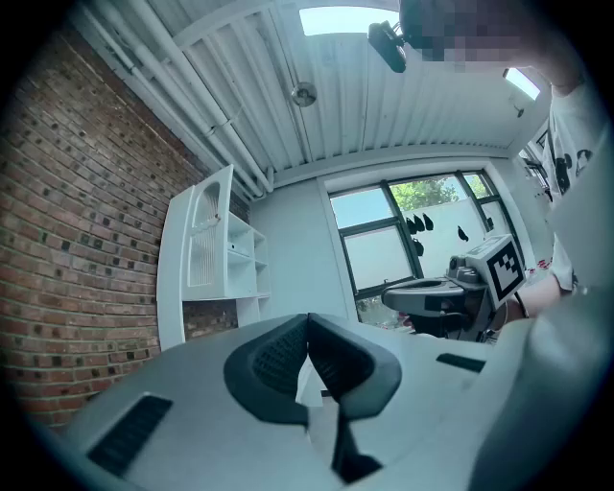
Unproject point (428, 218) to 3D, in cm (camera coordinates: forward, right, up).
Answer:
(201.9, 203.0, 42.4)

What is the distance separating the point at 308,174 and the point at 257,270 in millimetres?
1571

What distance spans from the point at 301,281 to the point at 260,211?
124.6 centimetres

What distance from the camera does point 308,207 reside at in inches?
80.35

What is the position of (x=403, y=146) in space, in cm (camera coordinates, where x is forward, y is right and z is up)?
(190.0, 159.6, 163.1)

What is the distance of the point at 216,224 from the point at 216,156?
4.041 feet

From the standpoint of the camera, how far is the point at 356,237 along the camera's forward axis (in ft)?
7.11

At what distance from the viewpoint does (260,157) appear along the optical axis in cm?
190.1

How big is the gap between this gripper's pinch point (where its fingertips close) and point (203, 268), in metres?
0.76

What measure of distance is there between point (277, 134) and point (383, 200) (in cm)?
190.8

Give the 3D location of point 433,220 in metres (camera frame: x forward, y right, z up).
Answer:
(1.995, 2.120, 0.393)

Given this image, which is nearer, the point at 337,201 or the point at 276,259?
the point at 276,259

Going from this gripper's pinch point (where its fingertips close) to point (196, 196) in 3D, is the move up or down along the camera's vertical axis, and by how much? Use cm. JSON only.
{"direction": "up", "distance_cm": 35.5}

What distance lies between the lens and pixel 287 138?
1.70 m

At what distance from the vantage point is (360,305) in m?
1.87

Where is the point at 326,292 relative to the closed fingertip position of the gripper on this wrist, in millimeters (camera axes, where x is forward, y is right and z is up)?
(1546, 210, -527)

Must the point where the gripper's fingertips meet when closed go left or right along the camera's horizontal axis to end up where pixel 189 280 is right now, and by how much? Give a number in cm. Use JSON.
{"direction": "left", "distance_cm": 62.5}

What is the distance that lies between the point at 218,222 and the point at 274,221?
56.00 inches

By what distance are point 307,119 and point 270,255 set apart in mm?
1820

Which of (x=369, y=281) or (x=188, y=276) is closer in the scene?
(x=188, y=276)

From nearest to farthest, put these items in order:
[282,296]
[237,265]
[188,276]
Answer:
[188,276] < [237,265] < [282,296]

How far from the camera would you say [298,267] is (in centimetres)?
177.9

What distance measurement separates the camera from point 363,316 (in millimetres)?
1817

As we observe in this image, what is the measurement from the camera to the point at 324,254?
1799mm

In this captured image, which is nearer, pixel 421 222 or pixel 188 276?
pixel 188 276

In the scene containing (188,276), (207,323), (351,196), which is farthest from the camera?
(351,196)

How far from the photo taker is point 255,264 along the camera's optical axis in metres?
1.55
